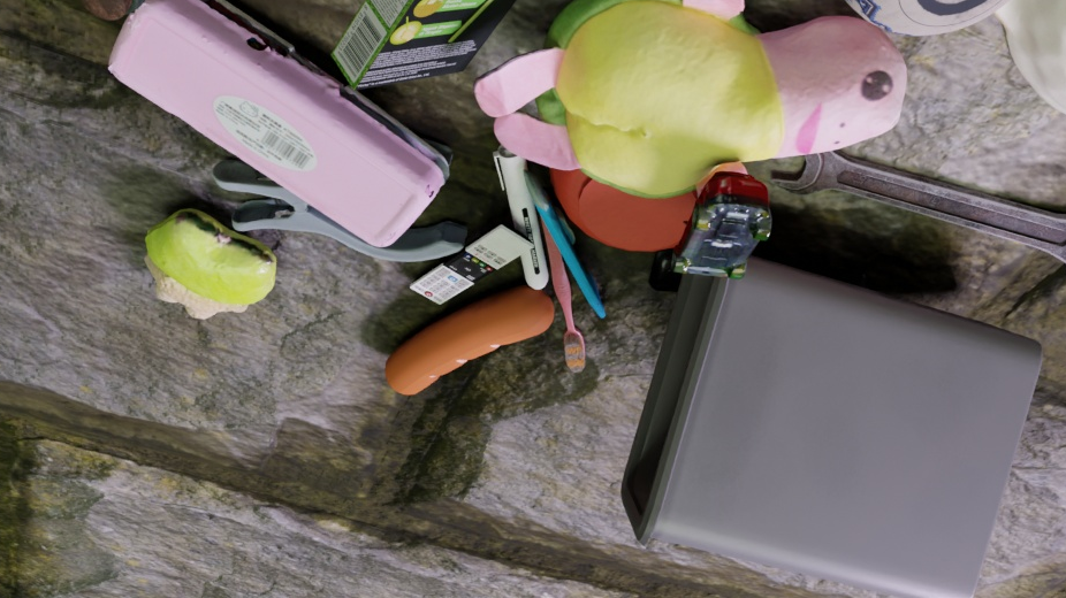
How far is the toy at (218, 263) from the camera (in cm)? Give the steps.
Edges: (144, 260), (276, 260)
Real size ≈ 9.5 cm
Size in pixels = 276 − 144 = 132 px
Focal length ≈ 1060 px
Depth = focal length × real size ÷ size in pixels = 1060 × 9.5 ÷ 132 = 76.3 cm
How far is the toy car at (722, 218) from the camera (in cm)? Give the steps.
Edges: (722, 171), (722, 276)
Real size ≈ 5.9 cm
Size in pixels = 276 − 171 = 105 px
Depth = focal length × real size ÷ size in pixels = 1060 × 5.9 ÷ 105 = 59.6 cm
